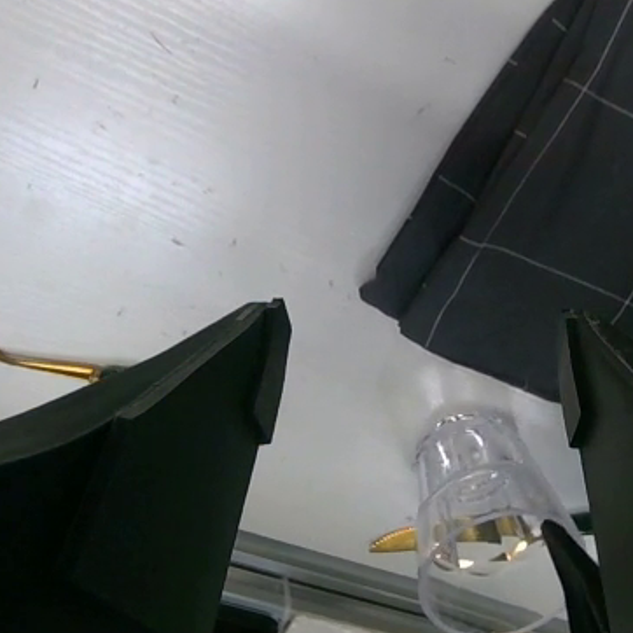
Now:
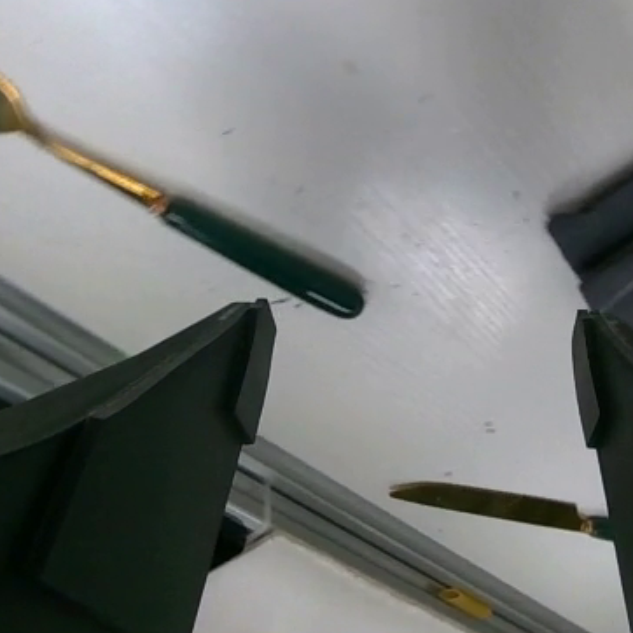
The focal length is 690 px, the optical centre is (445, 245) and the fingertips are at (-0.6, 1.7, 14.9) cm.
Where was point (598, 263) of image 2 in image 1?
[408, 309]
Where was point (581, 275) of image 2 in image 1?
[400, 323]
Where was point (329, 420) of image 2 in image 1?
[295, 502]
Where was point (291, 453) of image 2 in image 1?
[288, 543]
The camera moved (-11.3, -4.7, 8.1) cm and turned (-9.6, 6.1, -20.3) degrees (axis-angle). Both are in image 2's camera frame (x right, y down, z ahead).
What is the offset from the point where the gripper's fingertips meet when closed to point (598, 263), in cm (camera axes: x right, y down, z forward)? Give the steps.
Match in image 1: (408, 309)
Lens distortion: small
Corrected for the turn = (408, 309) rotated by (9.6, -6.1, 20.3) degrees = (335, 165)
Disparity in x = 335 - 598 = -263 px
Pixels from centre = 335 - 445 = -110 px
Depth = (focal length × move right - pixels from centre × move ahead) / disparity = (690 × (-11.3) - (-110) × 8.1) / (-263) = (-7797 - (-891)) / (-263) = -6906 / (-263) = 26.3 cm
Right of the camera = (x - centre x) × depth / focal length = (598 - 445) × 26.3 / 690 = 5.8 cm
Down from the camera = (y - centre y) × depth / focal length = (263 - 245) × 26.3 / 690 = 0.7 cm
From the fingertips = (right, down, depth) - fingertips = (5.8, 0.7, 26.3) - (-0.6, 1.7, 14.9) = (6.4, -1.0, 11.4) cm
Would closing now pinch that exact spot? no
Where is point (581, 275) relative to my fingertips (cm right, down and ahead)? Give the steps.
Match in image 1: (400, 323)
Lens distortion: small
Corrected for the turn = (400, 323) rotated by (9.6, -6.1, 20.3) degrees = (323, 176)
Disparity in x = 323 - 581 = -258 px
Pixels from centre = 323 - 445 = -122 px
Depth = (focal length × move right - pixels from centre × move ahead) / disparity = (690 × (-11.3) - (-122) × 8.1) / (-258) = (-7797 - (-988.2)) / (-258) = -6808.8 / (-258) = 26.4 cm
Right of the camera = (x - centre x) × depth / focal length = (581 - 445) × 26.4 / 690 = 5.2 cm
Down from the camera = (y - centre y) × depth / focal length = (275 - 245) × 26.4 / 690 = 1.1 cm
From the fingertips = (right, down, depth) - fingertips = (5.2, 1.1, 26.4) - (-0.6, 1.7, 14.9) = (5.8, -0.6, 11.5) cm
Would closing now pinch that exact spot? no
